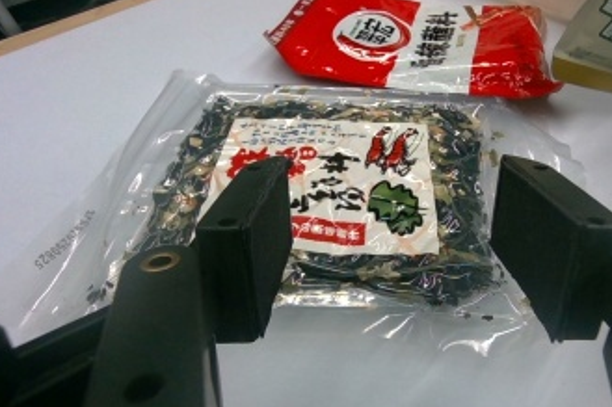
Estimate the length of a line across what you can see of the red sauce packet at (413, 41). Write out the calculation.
Actual size ~ 20.2 cm
Endpoints: (281, 24), (543, 59)
Size in pixels = sqrt((543 - 281)**2 + (59 - 24)**2) = 264 px
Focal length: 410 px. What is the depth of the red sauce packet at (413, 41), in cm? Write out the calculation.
Distance = focal length * actual size / size in pixels = 410 * 20.2 / 264 = 31.4 cm
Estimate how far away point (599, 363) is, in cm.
17.0
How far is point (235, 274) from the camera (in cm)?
7.8
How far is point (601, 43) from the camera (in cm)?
24.5
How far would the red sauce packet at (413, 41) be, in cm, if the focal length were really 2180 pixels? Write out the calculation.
Distance = focal length * actual size / size in pixels = 2180 * 20.2 / 264 = 166.8 cm
